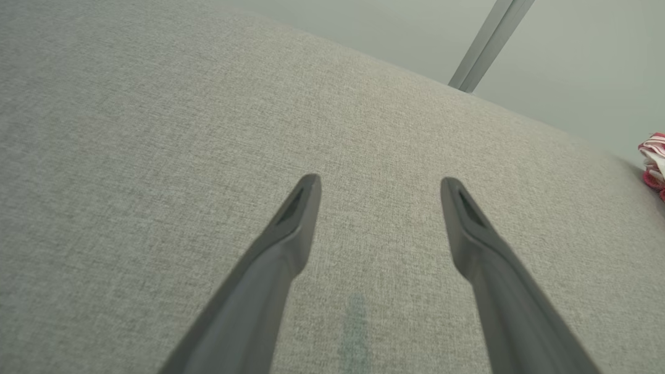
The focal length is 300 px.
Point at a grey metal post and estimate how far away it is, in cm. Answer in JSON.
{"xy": [501, 19], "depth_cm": 57.4}
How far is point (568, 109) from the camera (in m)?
0.694
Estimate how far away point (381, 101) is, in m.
0.272
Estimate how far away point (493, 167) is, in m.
0.260
